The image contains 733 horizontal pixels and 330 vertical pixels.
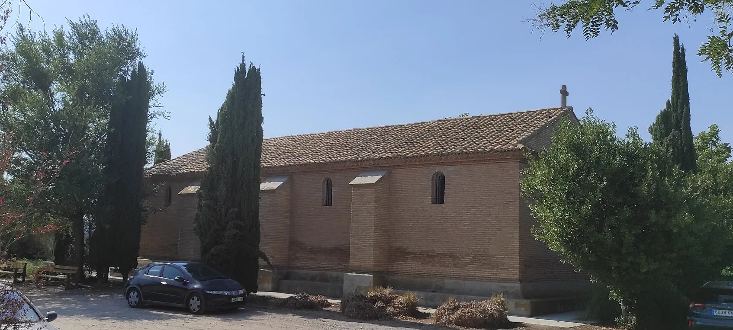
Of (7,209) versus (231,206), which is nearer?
(7,209)

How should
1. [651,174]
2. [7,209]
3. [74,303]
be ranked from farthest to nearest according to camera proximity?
[74,303], [651,174], [7,209]

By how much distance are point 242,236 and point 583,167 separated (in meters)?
10.6

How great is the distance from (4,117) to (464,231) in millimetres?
16579

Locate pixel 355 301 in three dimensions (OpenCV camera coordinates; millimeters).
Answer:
(-308, 3622, 15329)

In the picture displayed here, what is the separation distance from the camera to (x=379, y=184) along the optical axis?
1958cm

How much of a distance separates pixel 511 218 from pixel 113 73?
53.8 feet

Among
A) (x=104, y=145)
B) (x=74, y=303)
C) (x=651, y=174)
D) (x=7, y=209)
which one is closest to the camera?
(x=7, y=209)

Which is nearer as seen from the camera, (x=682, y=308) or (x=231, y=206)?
(x=682, y=308)

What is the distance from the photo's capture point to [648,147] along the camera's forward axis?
538 inches

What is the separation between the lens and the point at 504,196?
1742 cm

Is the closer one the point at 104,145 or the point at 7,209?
the point at 7,209

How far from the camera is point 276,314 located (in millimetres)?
15581

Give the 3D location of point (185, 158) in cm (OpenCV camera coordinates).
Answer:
(-930, -35, 2958)

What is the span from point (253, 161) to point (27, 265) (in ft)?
48.0

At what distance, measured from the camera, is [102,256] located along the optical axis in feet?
72.9

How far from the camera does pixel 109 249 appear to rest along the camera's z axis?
72.9 feet

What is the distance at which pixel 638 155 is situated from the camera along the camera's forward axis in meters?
13.4

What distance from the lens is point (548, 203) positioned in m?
13.6

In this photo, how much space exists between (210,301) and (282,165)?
8365 millimetres

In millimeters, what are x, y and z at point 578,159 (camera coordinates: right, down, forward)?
(4827, -126, 13396)

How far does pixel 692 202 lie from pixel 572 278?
21.5ft

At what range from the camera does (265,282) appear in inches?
850
